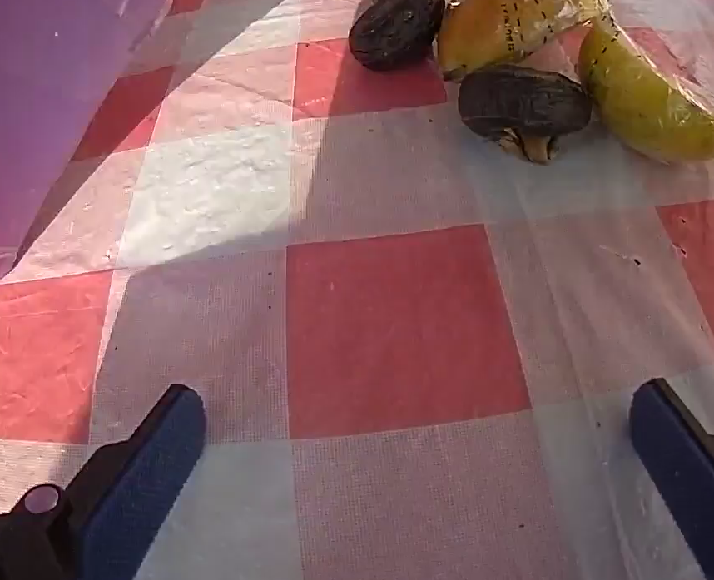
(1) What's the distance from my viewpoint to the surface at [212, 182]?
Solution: Around 16.2 cm
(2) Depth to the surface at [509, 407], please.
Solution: Around 11.3 cm
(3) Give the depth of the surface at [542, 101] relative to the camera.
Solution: Around 13.1 cm
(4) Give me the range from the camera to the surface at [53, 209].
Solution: Around 16.6 cm
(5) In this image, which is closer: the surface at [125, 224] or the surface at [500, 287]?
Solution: The surface at [500, 287]
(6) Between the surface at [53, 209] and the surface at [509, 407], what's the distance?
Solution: Around 16.7 cm
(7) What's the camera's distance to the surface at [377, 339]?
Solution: Around 12.7 cm
